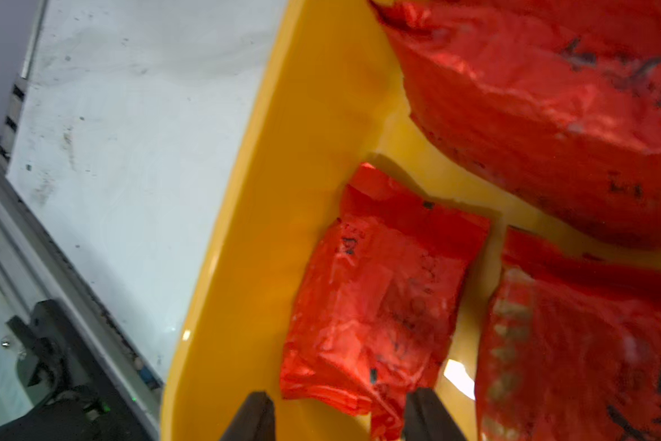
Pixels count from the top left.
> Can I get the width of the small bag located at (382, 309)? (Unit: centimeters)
6.1 cm or so.
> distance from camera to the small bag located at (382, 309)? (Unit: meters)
Its depth is about 0.134 m.
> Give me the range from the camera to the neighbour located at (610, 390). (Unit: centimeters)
The depth is 9.8 cm.
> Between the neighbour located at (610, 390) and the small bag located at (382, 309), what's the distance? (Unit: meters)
I get 0.066 m.
